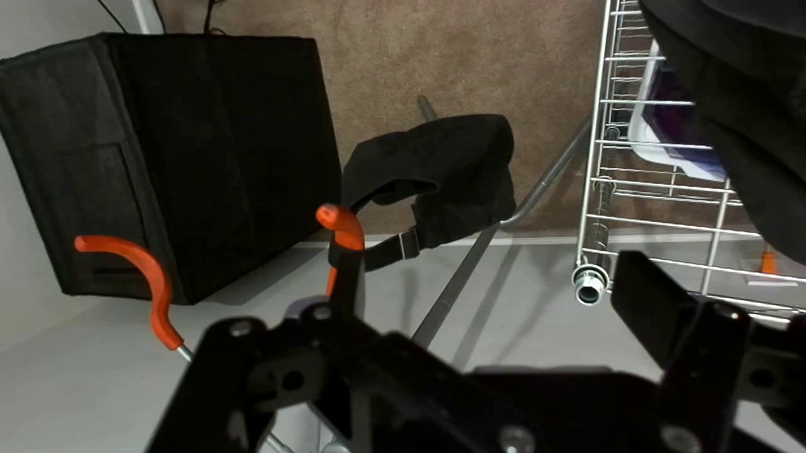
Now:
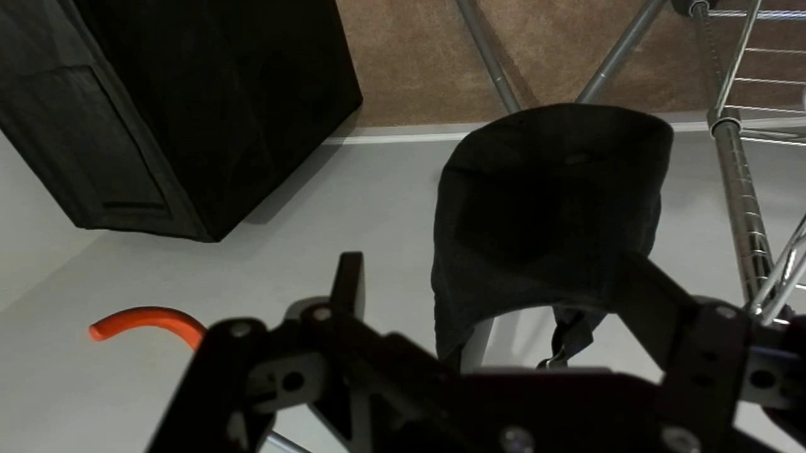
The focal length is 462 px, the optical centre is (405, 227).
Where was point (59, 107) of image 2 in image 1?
[81, 179]
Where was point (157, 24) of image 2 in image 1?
[181, 116]
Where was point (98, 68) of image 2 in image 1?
[125, 142]
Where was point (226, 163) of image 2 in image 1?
[214, 236]
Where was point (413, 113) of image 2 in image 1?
[391, 223]
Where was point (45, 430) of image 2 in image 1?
out of view
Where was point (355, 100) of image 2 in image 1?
hidden
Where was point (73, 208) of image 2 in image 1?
[65, 274]
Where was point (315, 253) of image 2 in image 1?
hidden
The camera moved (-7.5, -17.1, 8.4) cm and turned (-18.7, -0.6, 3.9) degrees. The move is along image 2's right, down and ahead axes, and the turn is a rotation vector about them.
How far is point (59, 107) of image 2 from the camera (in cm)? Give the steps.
In image 1: (81, 179)
Lens distortion: small
With the camera's turn undone = (81, 179) rotated by (18.7, 0.6, -3.9) degrees = (53, 41)
Disparity in y = 41 - 107 = -66 px
Pixels from centre = 41 - 227 = -186 px
Depth = (focal length * move down - pixels from centre * move ahead) / disparity = (462 * (-17.1) - (-186) * 8.4) / (-66) = (-7900.2 - (-1562.4)) / (-66) = -6337.8 / (-66) = 96.0 cm
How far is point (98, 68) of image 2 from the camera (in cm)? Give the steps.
In image 1: (125, 142)
Lens distortion: small
With the camera's turn undone = (125, 142) rotated by (18.7, 0.6, -3.9) degrees = (88, -6)
Disparity in y = -6 - 68 = -74 px
Pixels from centre = -6 - 227 = -233 px
Depth = (focal length * move down - pixels from centre * move ahead) / disparity = (462 * (-17.1) - (-233) * 8.4) / (-74) = (-7900.2 - (-1957.2)) / (-74) = -5943 / (-74) = 80.3 cm
